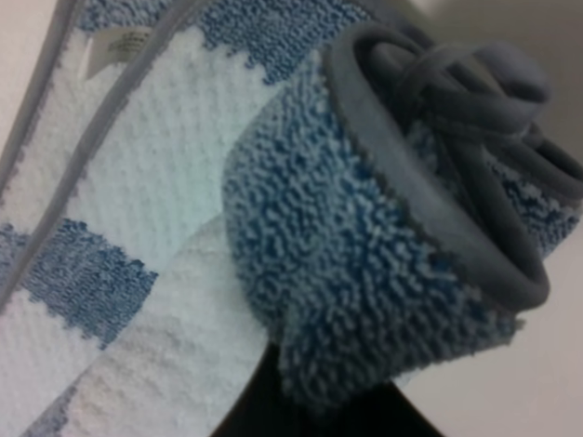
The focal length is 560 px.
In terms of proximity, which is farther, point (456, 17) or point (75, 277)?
point (75, 277)

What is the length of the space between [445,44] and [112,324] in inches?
6.18

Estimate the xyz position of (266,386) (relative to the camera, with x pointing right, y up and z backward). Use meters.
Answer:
(-0.004, -0.026, -0.089)

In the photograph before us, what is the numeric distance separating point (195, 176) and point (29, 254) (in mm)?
76

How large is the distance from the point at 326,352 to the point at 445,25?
0.423ft

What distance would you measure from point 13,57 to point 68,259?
0.073 m

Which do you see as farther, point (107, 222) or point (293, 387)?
point (107, 222)

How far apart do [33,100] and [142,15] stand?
50 mm

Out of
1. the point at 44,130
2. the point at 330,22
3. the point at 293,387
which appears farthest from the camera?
the point at 44,130

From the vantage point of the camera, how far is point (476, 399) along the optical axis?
24.7cm

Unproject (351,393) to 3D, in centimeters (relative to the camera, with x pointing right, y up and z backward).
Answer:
(0.9, -2.7, -8.6)

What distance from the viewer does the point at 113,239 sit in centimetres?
20.6

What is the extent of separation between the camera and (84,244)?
0.209 m

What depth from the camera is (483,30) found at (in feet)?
0.593

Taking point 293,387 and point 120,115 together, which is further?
point 120,115

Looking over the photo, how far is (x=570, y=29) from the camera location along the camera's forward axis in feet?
0.586

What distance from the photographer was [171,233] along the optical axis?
7.91 inches

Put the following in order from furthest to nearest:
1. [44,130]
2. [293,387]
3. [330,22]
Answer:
[44,130] → [330,22] → [293,387]

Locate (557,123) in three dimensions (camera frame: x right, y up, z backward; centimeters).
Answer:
(8.8, 3.2, -18.9)

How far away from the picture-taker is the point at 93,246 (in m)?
0.209

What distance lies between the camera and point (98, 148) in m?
0.194

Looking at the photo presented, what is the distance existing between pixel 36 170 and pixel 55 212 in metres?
0.016

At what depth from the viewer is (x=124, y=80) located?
7.24 inches
